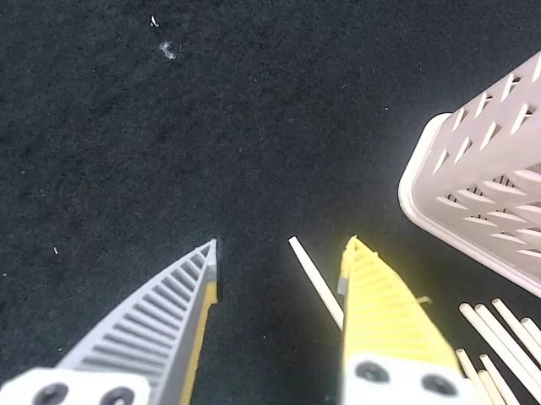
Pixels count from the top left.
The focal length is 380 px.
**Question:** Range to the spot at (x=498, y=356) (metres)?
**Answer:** 0.197 metres or so.

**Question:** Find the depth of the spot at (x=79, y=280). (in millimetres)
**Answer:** Around 174 millimetres.

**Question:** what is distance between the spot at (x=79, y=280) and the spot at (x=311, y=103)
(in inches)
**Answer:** It's about 5.8 inches.

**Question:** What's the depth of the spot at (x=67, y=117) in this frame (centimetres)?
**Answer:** Approximately 19.1 centimetres.

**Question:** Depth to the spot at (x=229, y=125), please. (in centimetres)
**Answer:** It's about 20.4 centimetres away.

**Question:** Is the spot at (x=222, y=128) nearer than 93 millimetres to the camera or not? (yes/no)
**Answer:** no

